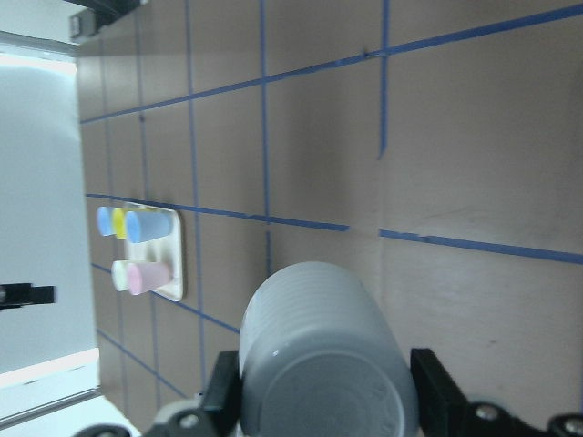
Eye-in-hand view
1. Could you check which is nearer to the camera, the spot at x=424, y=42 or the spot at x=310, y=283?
The spot at x=310, y=283
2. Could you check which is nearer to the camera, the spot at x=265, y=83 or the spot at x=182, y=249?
The spot at x=265, y=83
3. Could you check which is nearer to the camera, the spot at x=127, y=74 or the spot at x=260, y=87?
The spot at x=260, y=87
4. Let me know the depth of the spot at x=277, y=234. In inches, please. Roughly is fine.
Roughly 29 inches
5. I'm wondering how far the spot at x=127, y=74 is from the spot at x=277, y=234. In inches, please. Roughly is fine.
Roughly 26 inches
